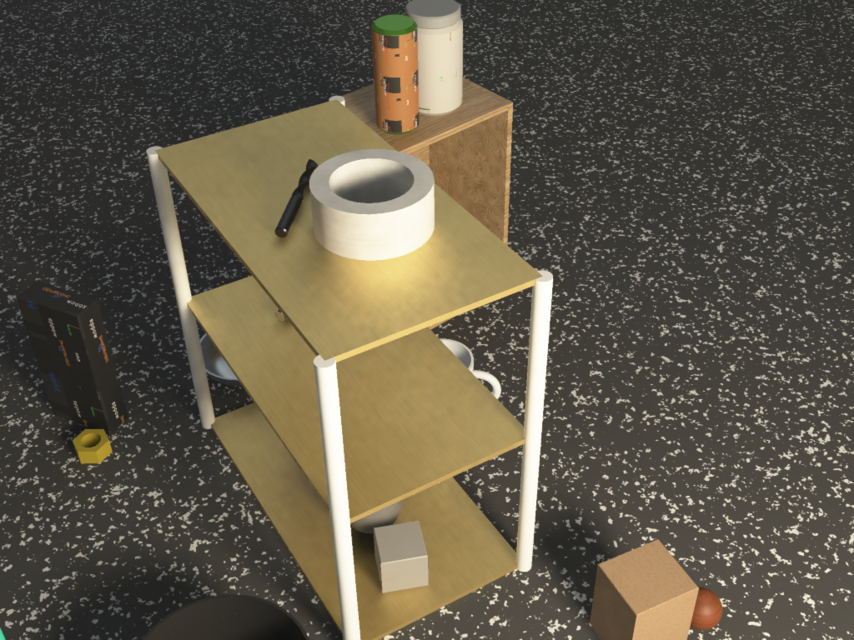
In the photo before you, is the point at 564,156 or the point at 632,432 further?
the point at 564,156

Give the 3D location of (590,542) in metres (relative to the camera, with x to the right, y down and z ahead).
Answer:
(0.181, 0.247, 1.184)

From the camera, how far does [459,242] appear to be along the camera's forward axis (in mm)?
958

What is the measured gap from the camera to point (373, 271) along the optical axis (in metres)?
0.93

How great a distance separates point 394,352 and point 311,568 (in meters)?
0.25

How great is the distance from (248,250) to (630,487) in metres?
0.56

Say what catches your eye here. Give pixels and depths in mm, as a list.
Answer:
- jar (439, 54): 1281 mm

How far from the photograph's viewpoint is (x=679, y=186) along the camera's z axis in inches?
69.33

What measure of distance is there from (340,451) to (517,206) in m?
0.91

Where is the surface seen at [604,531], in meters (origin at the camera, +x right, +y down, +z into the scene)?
(0.199, 0.237, 1.196)

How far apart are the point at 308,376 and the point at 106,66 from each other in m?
1.29

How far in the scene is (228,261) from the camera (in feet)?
5.29

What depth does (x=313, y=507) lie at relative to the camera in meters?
1.22

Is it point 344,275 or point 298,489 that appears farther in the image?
point 298,489

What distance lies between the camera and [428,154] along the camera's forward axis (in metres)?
1.54

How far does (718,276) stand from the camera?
1.57 metres

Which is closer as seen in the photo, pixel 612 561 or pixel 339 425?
pixel 339 425

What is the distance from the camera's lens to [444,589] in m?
1.13
